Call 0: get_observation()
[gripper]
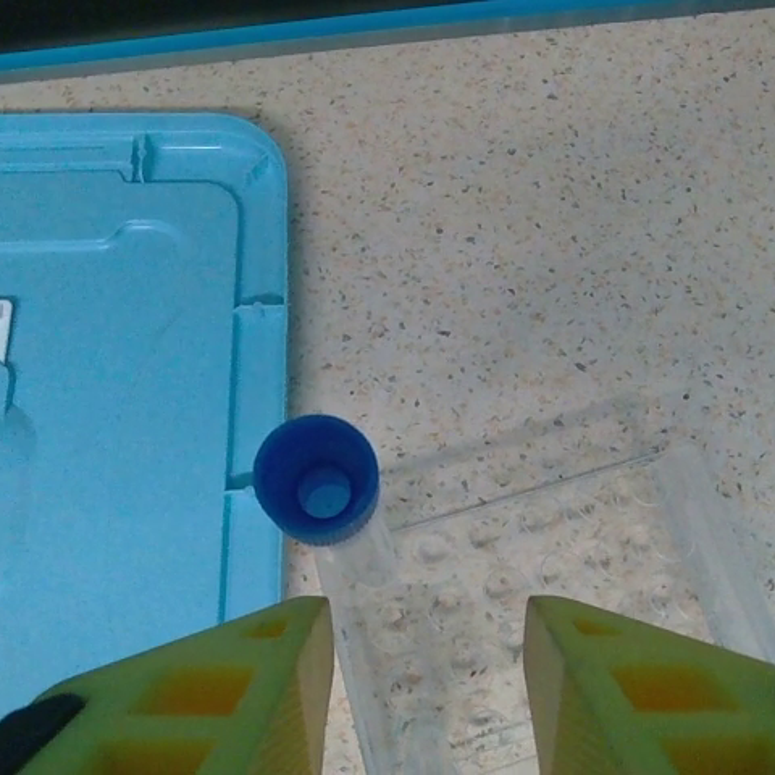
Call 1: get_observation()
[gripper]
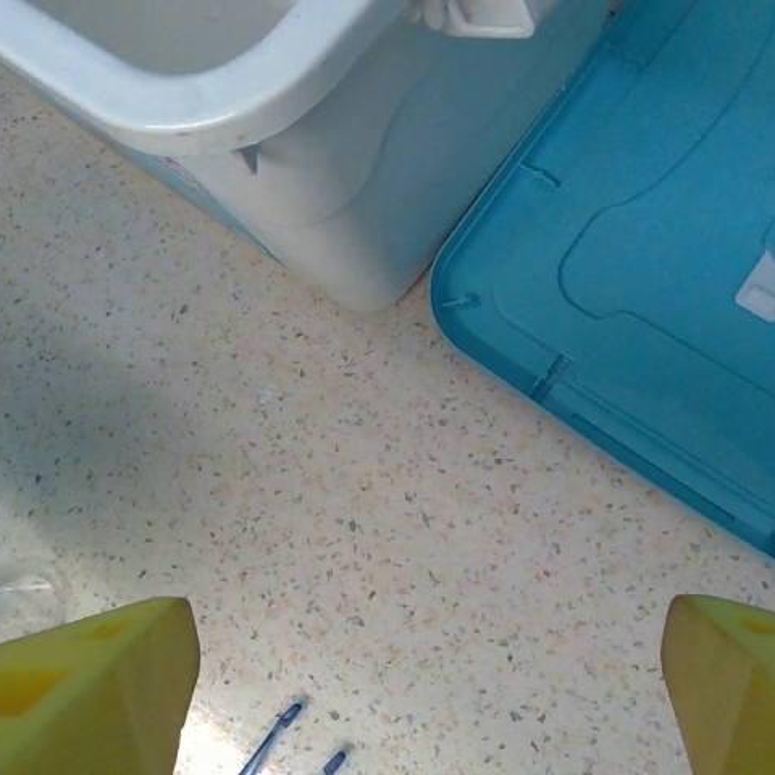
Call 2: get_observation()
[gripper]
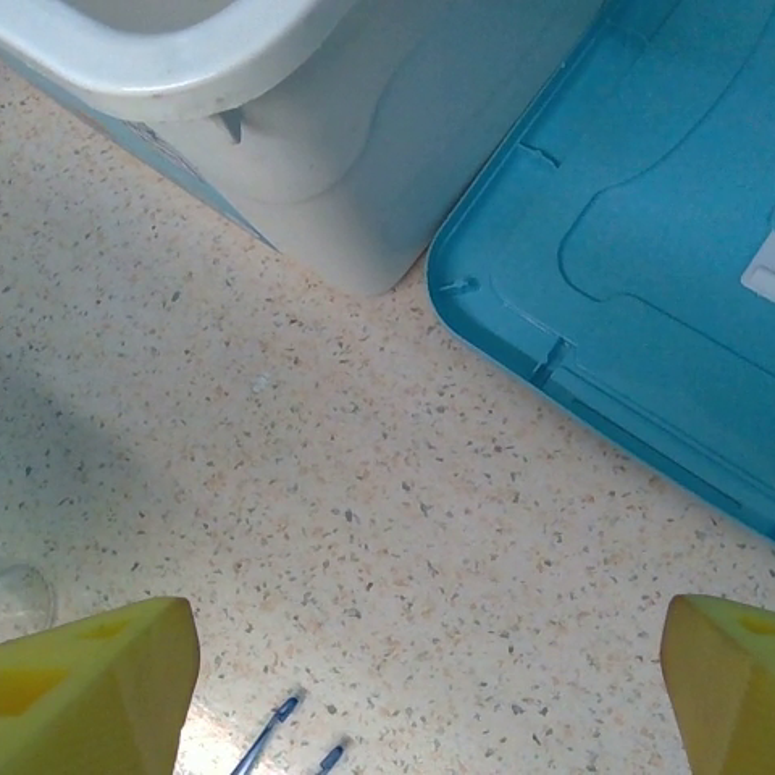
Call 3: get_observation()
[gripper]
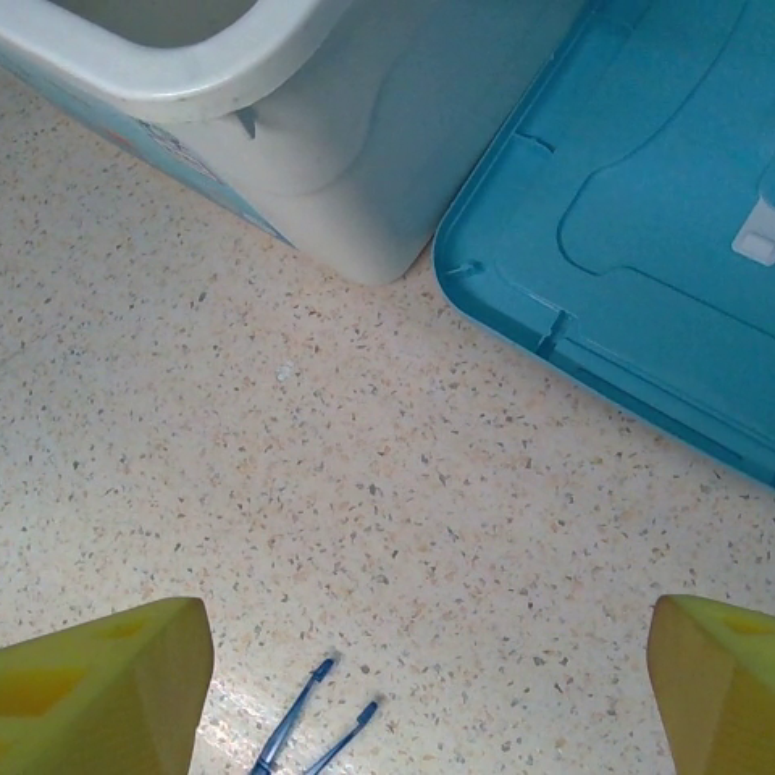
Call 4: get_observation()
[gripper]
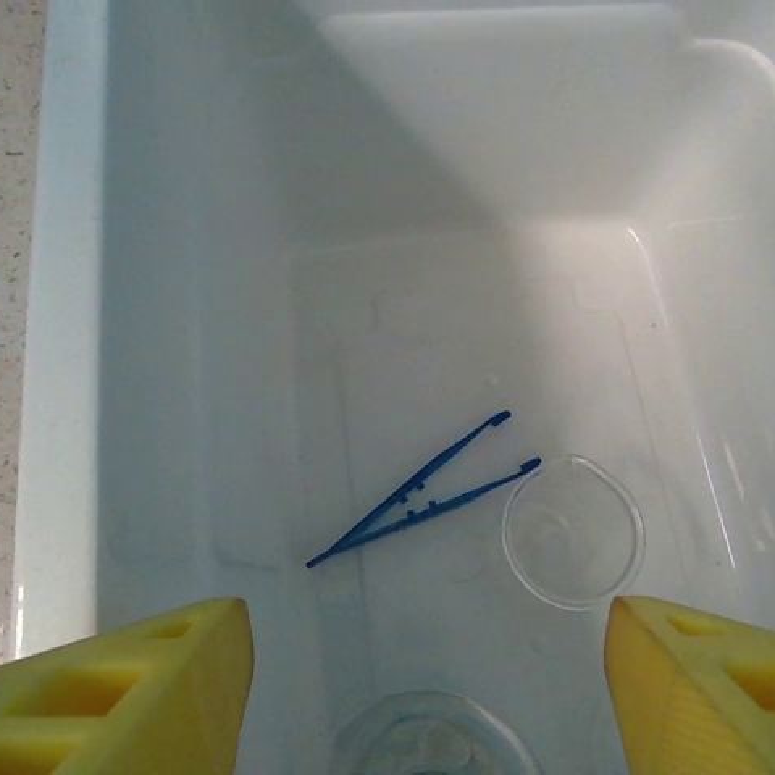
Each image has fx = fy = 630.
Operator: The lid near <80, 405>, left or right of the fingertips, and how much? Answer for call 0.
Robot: Left: 13 cm.
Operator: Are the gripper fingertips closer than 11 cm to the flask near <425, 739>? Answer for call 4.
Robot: Nope.
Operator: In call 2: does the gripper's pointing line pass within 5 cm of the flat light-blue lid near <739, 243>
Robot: Nope.
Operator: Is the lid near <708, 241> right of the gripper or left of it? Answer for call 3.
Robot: Right.
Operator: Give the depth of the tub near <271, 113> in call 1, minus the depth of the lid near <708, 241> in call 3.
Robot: -15 cm.
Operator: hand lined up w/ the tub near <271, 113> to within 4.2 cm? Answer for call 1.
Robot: Nope.
